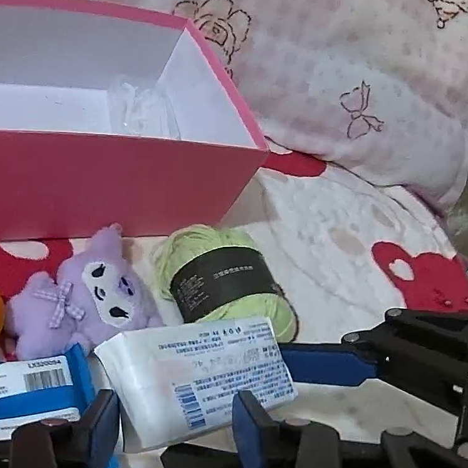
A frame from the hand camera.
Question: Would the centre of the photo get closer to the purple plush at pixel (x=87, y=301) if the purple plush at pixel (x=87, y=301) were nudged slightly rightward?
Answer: Yes

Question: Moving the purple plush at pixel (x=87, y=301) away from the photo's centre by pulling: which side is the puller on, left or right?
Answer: Left

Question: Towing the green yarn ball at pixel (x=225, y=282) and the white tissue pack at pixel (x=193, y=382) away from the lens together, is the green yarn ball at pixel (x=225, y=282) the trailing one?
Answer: No

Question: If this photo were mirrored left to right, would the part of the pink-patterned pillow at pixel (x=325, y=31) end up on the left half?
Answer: Yes

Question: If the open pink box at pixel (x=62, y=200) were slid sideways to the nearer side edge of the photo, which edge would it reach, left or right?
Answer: Left

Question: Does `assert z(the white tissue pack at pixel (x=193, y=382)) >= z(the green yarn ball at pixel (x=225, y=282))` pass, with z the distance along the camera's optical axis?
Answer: No

